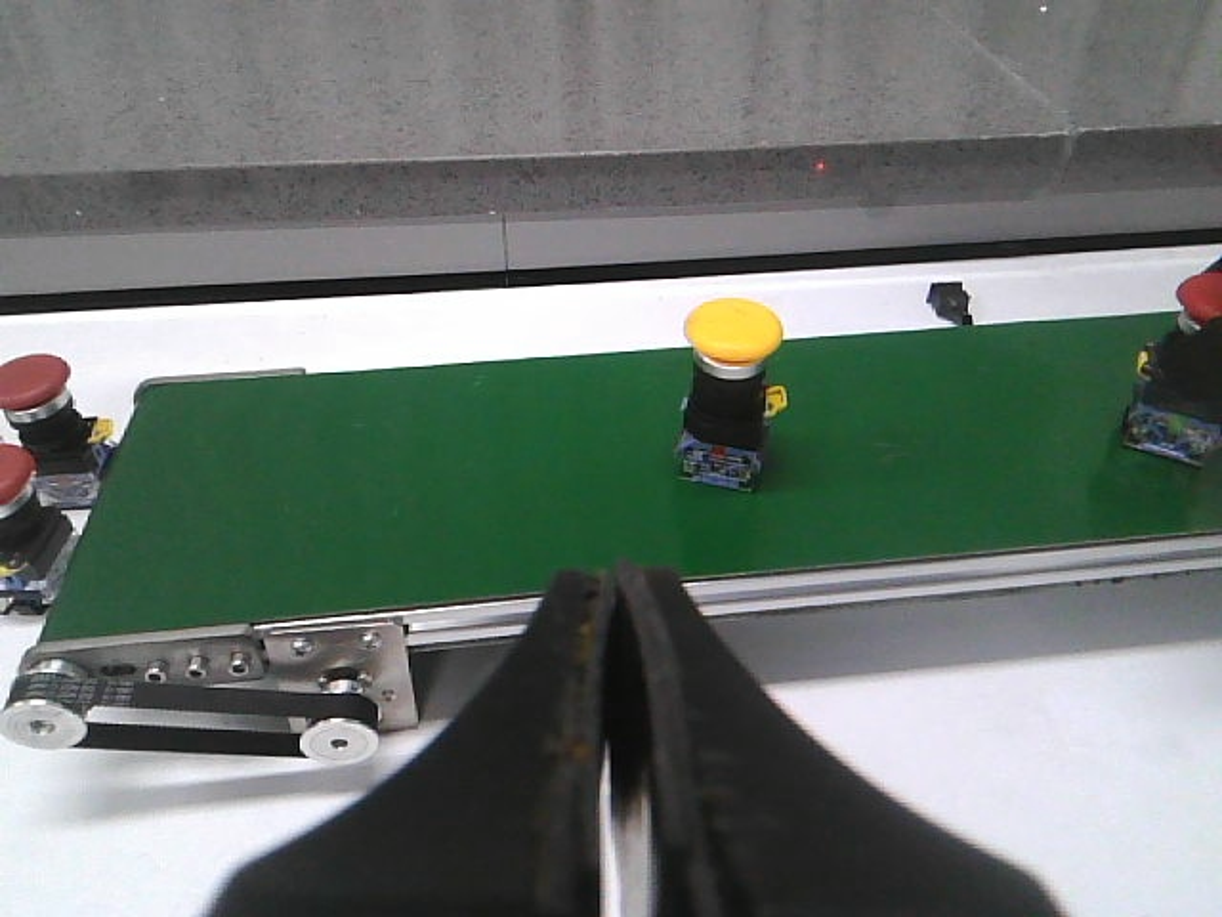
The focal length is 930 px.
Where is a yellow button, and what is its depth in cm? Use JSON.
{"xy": [736, 333], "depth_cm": 35.4}
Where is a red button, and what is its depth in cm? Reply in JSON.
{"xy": [31, 381], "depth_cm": 43.8}
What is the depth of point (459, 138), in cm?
59.7
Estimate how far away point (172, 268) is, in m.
0.614
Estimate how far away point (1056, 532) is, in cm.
37.4
